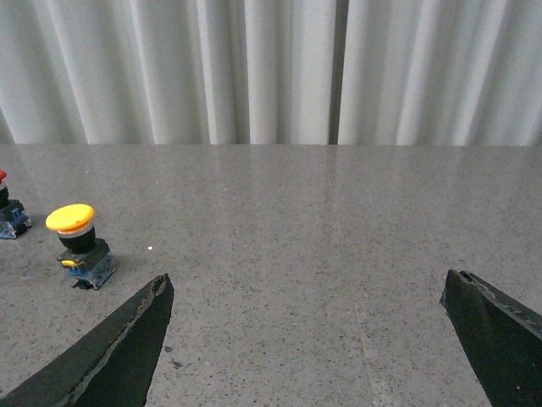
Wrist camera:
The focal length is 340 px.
For alignment with the yellow button @ [69, 220], is a left correction of the hand required? -> Yes.
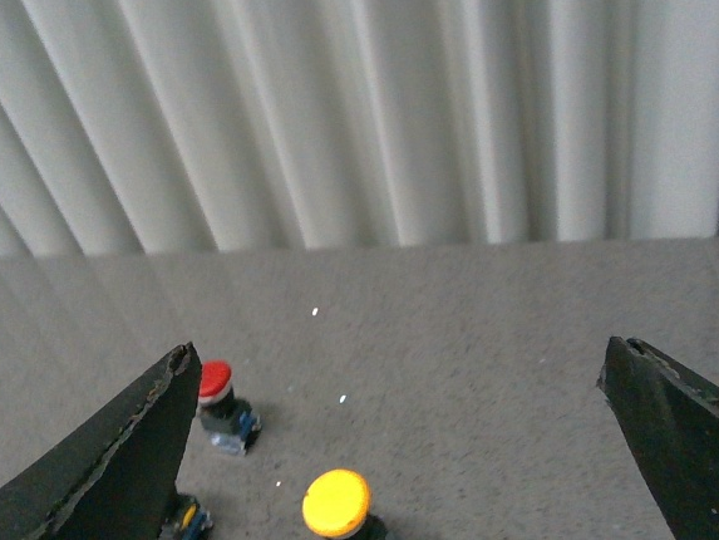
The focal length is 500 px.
For alignment with the red button @ [215, 377], is a left correction of the hand required? -> Yes.
